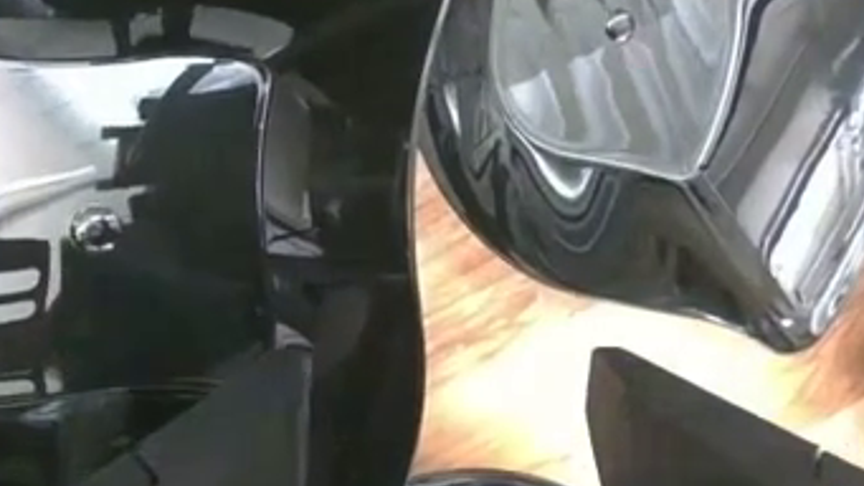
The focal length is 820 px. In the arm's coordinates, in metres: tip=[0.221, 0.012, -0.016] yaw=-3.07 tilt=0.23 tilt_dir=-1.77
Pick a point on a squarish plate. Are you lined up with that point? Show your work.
Squarish plate: pixel (69, 241)
Where the gripper would land: (426, 336)
Gap right in the picture ≈ -0.055 m
Gap up in the picture ≈ 0.019 m
Picture right, in the arm's axes = (cos(yaw), sin(yaw)) = (cos(-3.07), sin(-3.07)) = (-0.997, -0.072)
Picture up, in the arm's axes = (-sin(yaw), cos(yaw)) = (0.072, -0.997)
Move = gap right · picture right + gap up · picture up = -0.055 · (-0.997, -0.072) + 0.019 · (0.072, -0.997) = (0.056, -0.015) m
New position = tip + move = (0.221, 0.012) + (0.056, -0.015) = (0.277, -0.003) m
Length of the move = √(0.056² + (-0.015)²) = 0.058 m
Lined up (within 0.02 m)? 0.058 ≥ 0.02, so no
